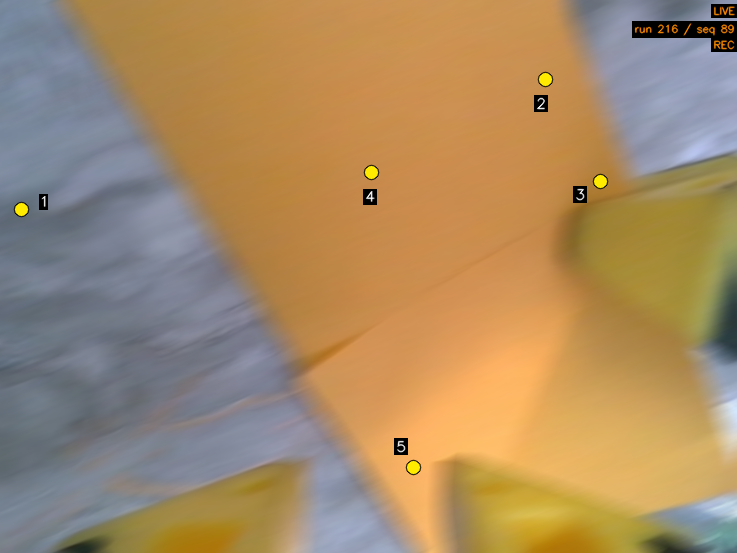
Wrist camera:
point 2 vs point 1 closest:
Point 1.
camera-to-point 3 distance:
14.2 cm.
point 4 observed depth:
12.9 cm.
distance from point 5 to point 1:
12.0 cm.
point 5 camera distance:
15.5 cm.
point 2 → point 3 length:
3.2 cm.
